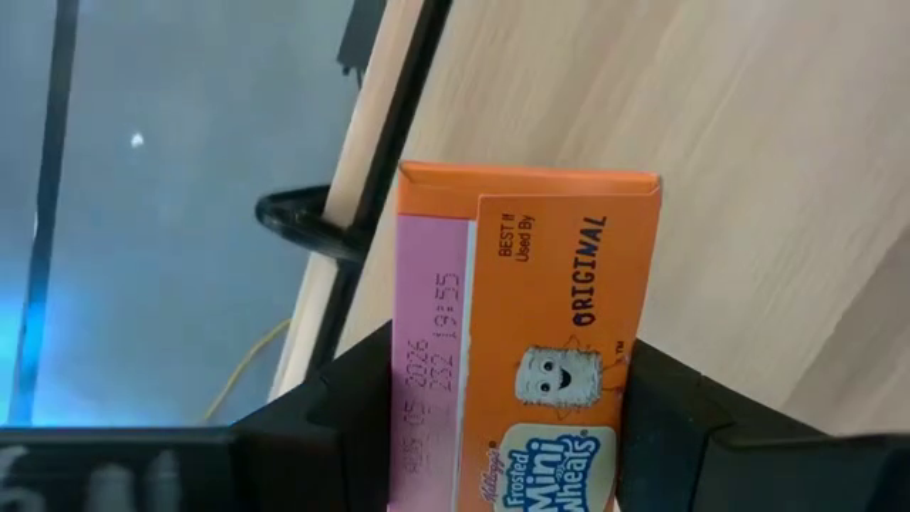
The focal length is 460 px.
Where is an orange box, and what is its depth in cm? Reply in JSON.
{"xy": [519, 354], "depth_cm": 7.4}
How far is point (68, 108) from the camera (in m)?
1.309
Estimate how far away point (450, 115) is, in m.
0.198
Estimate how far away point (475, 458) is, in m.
0.078
